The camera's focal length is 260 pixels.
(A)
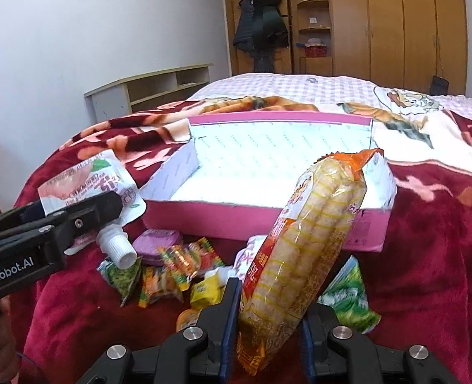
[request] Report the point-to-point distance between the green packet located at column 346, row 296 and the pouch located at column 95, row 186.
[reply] 7.6 inches
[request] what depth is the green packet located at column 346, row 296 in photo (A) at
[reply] 6.2 inches
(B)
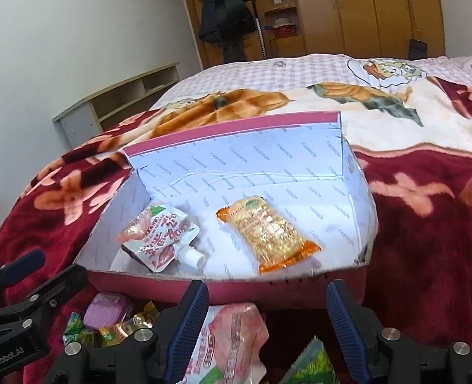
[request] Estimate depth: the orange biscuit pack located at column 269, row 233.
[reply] 8.4 inches
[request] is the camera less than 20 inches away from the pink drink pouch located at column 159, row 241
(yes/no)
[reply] Yes
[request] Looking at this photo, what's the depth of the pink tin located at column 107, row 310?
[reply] 8.2 inches
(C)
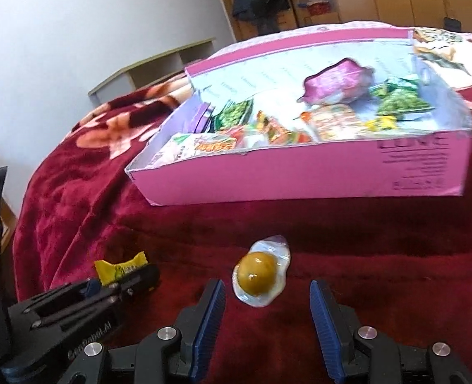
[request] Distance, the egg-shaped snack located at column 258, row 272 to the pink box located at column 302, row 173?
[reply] 2.6 inches
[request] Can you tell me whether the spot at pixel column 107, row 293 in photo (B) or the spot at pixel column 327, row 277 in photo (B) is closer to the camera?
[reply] The spot at pixel column 327, row 277 in photo (B)
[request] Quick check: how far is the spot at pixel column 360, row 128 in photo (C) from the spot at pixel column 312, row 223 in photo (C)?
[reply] 3.3 inches
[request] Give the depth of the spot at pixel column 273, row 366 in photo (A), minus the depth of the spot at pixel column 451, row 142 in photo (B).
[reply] -6.1 inches
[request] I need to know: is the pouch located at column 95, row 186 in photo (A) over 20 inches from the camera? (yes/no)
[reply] No
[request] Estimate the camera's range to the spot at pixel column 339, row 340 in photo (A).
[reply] 2.6 inches
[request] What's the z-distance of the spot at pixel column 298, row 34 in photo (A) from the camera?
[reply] 107.9 inches
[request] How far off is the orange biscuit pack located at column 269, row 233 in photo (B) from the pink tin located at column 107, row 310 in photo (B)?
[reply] 6.9 inches
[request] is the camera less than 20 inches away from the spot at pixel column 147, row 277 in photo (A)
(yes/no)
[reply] Yes
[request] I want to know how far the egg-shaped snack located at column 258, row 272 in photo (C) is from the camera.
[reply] 5.7 inches
